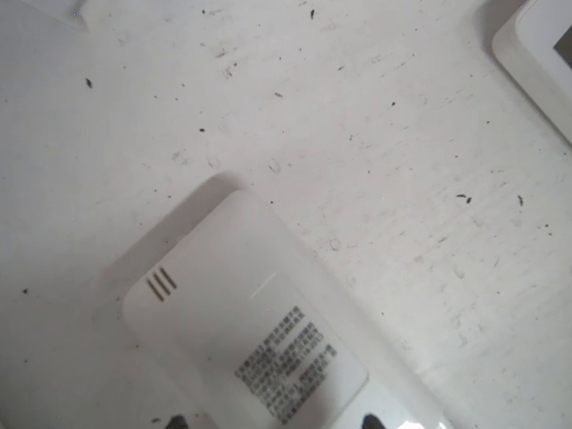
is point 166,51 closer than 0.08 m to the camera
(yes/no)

No

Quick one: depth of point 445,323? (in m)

It's 0.135 m away.

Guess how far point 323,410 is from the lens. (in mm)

Around 108 mm.

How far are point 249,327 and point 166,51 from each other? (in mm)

Close to 92 mm.

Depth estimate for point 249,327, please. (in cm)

The depth is 10.7 cm.

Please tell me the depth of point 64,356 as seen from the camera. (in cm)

It's 11.1 cm away.

